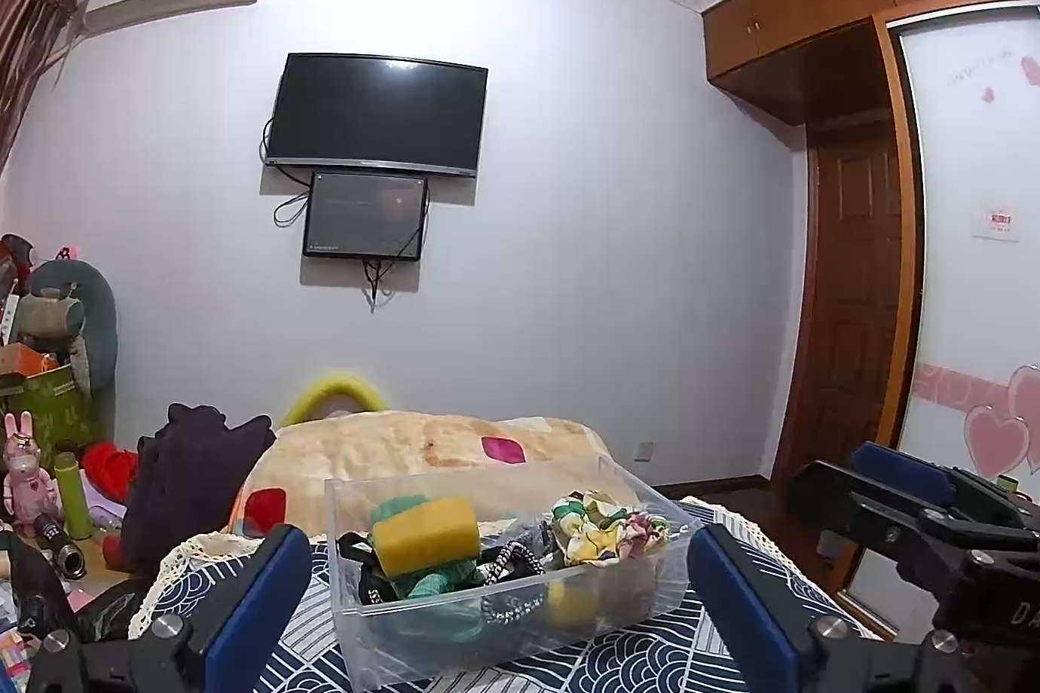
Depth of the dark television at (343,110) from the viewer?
roughly 1273 millimetres

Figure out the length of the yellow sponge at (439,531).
roughly 64 millimetres

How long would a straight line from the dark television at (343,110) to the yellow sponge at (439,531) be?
roughly 1531 millimetres

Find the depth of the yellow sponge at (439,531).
roughly 269 millimetres

